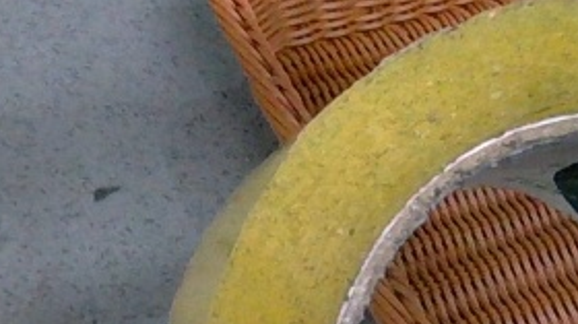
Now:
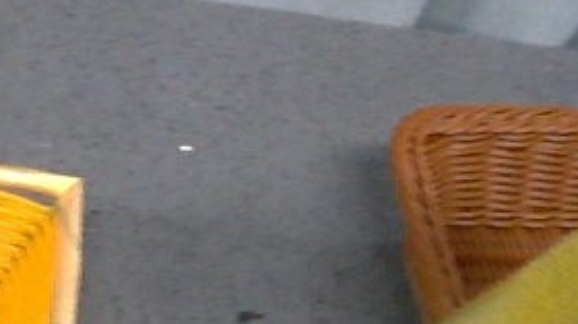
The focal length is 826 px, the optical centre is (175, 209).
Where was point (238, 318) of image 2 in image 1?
[94, 197]
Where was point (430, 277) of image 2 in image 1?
[269, 99]
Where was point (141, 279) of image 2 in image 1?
out of view
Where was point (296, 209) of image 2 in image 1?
[130, 72]
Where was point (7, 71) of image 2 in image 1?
out of view
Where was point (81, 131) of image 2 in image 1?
out of view
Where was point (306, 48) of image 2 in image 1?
out of view
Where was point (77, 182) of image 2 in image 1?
out of view
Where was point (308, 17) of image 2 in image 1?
out of view
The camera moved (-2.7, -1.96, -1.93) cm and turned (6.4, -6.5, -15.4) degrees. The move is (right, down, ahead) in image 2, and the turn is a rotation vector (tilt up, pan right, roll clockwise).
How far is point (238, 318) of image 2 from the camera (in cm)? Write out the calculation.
Same point in image 1: (94, 197)
Lens distortion: small
With the camera's turn undone = (94, 197) rotated by (-6.4, 6.5, 15.4) degrees = (181, 280)
Disparity in x = 181 - 238 = -57 px
Pixels from centre = 181 - 175 = 6 px
Depth = (focal length * move right - pixels from centre * move ahead) / disparity = (826 * (-2.7) - 6 * (-1.93)) / (-57) = (-2230.2 - (-11.58)) / (-57) = -2218.62 / (-57) = 38.9 cm
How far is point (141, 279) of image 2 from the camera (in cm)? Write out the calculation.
Same point in image 1: out of view, so can't triangulate
Depth by eye ~ 38.7 cm
